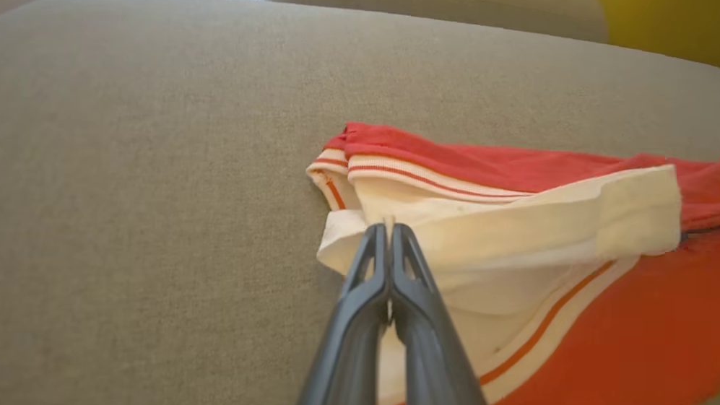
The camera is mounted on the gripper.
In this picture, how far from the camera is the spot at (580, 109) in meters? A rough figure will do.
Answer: ~0.27 m.
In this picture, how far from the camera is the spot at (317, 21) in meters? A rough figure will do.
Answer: ~0.30 m.
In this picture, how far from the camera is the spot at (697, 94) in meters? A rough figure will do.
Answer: ~0.35 m.
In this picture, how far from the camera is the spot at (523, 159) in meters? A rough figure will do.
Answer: ~0.20 m.
